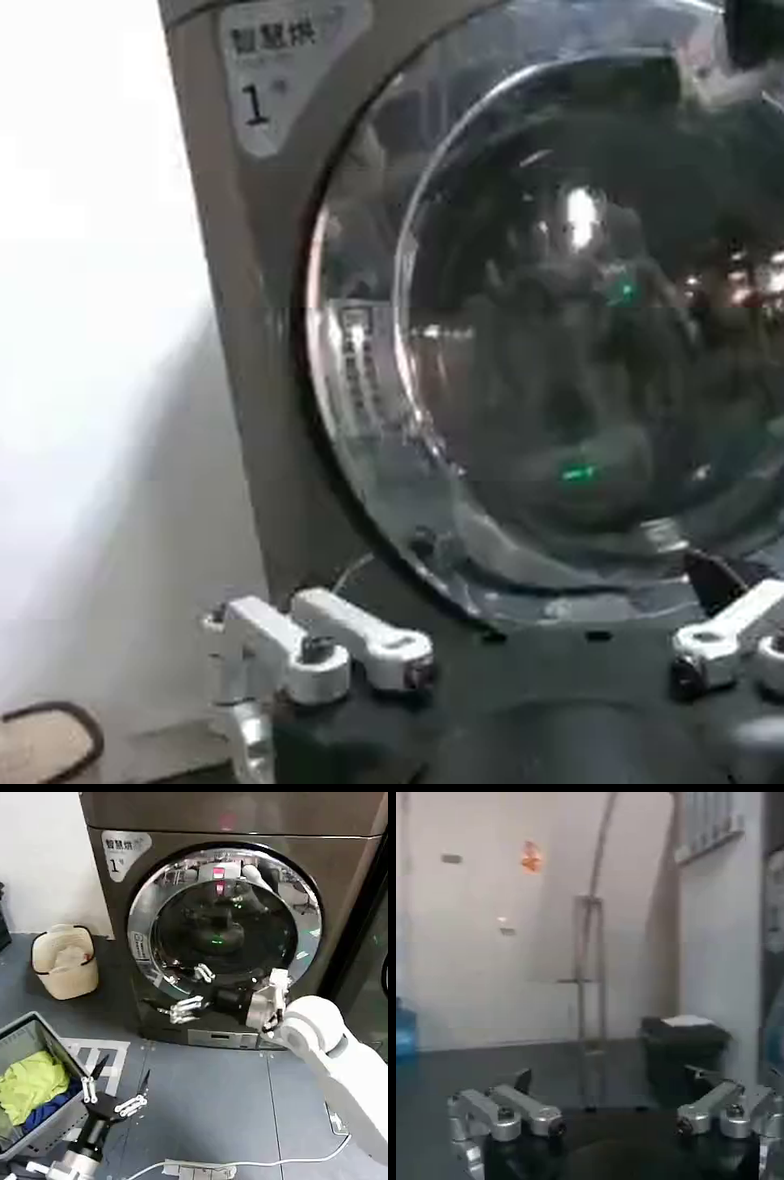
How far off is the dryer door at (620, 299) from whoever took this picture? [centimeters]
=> About 68.6 cm.
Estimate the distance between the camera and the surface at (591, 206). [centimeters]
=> About 69.3 cm.
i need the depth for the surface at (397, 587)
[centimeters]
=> About 64.1 cm.
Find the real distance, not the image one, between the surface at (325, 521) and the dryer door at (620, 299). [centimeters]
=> About 35.3 cm.
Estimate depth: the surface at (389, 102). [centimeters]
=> About 63.7 cm.
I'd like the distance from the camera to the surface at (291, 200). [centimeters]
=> About 66.4 cm.
